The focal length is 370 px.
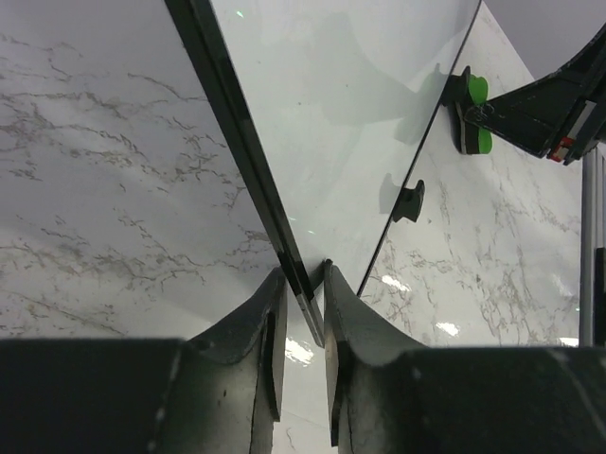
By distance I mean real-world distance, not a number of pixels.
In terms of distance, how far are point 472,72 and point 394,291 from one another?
0.286 metres

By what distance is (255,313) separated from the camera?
0.094 metres

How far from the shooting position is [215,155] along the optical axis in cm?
20.2

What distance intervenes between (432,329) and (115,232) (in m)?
0.232

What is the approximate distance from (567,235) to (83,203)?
21.91 inches

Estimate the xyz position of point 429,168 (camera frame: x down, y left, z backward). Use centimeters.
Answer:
(-5.2, -10.6, -32.3)

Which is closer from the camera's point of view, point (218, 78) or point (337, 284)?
point (218, 78)

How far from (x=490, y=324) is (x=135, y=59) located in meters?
0.343

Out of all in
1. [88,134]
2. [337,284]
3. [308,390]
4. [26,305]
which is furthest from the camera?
[308,390]

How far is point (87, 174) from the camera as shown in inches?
6.40

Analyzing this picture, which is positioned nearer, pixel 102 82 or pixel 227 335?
pixel 227 335

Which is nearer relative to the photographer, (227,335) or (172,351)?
(172,351)

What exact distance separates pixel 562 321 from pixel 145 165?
1.578 ft

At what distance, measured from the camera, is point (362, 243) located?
20.2 centimetres

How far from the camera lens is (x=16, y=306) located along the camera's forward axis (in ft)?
0.459

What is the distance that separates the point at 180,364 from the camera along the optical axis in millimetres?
33

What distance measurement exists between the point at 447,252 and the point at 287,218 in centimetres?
24.1

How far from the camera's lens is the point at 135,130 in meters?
0.178

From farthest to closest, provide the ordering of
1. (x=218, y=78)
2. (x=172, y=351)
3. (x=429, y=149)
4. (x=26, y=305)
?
(x=429, y=149)
(x=26, y=305)
(x=218, y=78)
(x=172, y=351)

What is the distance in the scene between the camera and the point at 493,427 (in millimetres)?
29

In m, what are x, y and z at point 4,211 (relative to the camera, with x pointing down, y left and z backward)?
(-0.007, 0.119, -0.143)

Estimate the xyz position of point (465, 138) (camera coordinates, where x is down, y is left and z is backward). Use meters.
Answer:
(-0.085, -0.150, -0.352)

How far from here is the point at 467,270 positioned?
0.330m
